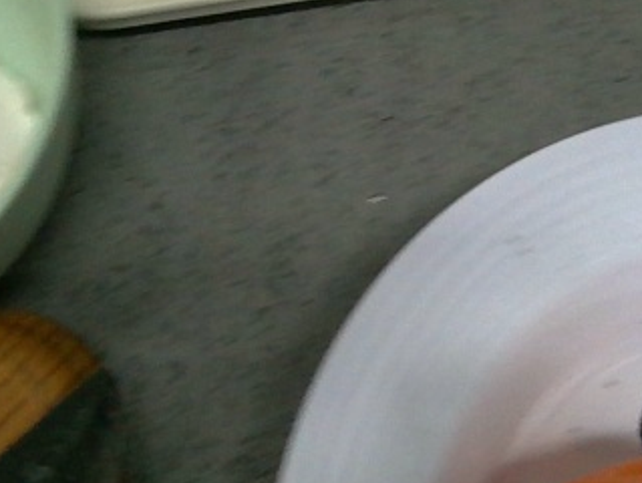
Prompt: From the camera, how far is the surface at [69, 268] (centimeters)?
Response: 21 centimeters

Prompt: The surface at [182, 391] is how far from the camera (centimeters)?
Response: 20 centimeters

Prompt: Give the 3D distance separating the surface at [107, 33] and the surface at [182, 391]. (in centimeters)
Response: 11 centimeters

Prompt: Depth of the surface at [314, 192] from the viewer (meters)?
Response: 0.22 meters

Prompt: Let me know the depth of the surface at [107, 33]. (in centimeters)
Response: 24 centimeters

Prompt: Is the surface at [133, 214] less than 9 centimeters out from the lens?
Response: Nope

